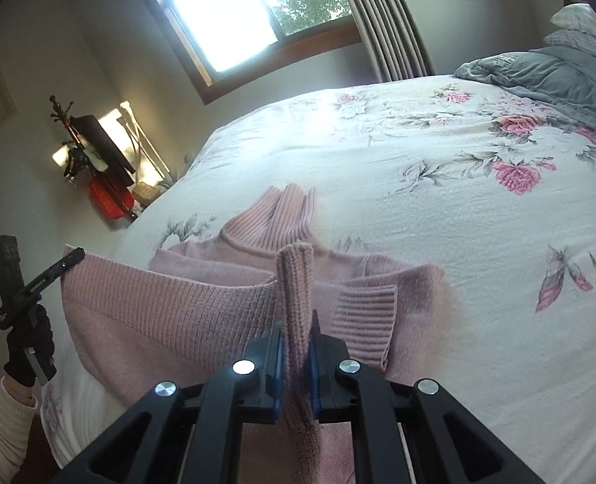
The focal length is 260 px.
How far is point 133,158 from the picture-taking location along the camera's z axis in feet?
7.06

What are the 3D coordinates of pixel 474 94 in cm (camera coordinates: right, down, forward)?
(56.0, -47.6, 56.9)

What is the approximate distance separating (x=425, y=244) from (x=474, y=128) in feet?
1.17

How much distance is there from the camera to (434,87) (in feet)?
2.22

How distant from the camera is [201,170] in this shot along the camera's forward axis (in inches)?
29.76

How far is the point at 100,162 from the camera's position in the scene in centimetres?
149.0

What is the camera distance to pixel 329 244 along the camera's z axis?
374 mm

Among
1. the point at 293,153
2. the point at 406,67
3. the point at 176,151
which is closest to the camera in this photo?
the point at 293,153

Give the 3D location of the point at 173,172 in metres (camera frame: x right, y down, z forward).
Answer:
(-1.353, -0.768, 2.496)

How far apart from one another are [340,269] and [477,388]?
0.22 meters

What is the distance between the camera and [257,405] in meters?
0.06

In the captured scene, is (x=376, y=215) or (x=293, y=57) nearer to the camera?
(x=376, y=215)

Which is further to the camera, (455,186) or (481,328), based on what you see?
(455,186)

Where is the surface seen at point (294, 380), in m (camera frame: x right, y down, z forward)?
(-0.001, 0.055, 0.091)

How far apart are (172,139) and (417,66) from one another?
2.25 m

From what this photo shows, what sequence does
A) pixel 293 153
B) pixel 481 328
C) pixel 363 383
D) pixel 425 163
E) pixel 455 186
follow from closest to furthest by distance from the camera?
pixel 363 383 < pixel 481 328 < pixel 455 186 < pixel 425 163 < pixel 293 153

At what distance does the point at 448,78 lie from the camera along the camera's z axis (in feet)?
2.22

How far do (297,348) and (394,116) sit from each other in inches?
28.85

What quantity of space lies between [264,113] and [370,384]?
1.06m

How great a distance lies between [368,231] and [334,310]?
13.0 cm

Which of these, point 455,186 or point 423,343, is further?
point 455,186

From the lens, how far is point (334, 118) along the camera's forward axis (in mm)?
779

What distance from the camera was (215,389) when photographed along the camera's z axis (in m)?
0.06
